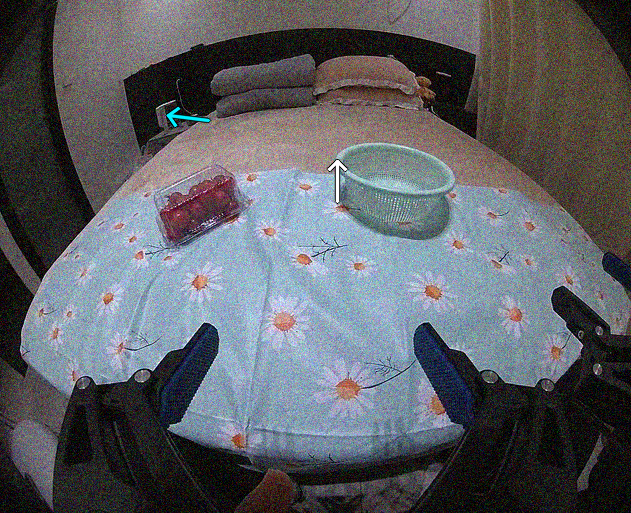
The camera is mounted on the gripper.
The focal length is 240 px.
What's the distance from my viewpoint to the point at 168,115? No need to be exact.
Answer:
It's about 130 centimetres away.
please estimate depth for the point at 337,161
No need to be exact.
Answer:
Estimated at 38 centimetres.
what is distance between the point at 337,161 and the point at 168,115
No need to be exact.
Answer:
I get 168 centimetres.
